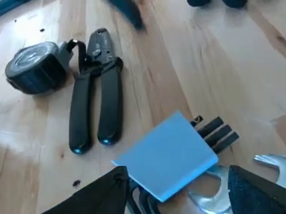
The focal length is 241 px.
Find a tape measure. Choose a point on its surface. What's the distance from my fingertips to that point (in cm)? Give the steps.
Where the fingertips would meet: at (180, 177), depth: about 11.0 cm
Tape measure: at (33, 66), depth: about 22.9 cm
Ahead = object depth - fingertip depth = 22.9 - 11.0 = 11.9 cm
Right of the fingertips: about -13.0 cm
Down from the fingertips: about -8.5 cm
Total distance = sqrt(ahead^2 + right^2 + down^2) = sqrt(11.9^2 + (-13.0)^2 + (-8.5)^2) = 19.6 cm
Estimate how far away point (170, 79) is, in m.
0.203
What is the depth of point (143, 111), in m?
0.194
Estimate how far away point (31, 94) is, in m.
0.249
